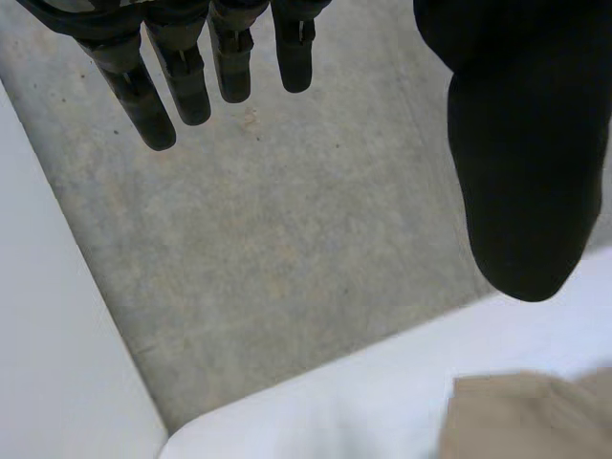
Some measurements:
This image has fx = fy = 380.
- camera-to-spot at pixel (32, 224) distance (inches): 20.2
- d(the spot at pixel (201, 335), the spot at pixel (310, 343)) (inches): 6.9
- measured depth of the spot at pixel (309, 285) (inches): 23.6
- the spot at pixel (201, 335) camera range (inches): 23.7
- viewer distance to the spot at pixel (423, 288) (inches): 24.0
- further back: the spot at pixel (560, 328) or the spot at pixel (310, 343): spot at pixel (310, 343)
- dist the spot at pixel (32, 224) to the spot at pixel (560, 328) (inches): 28.4
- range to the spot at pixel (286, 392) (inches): 22.8
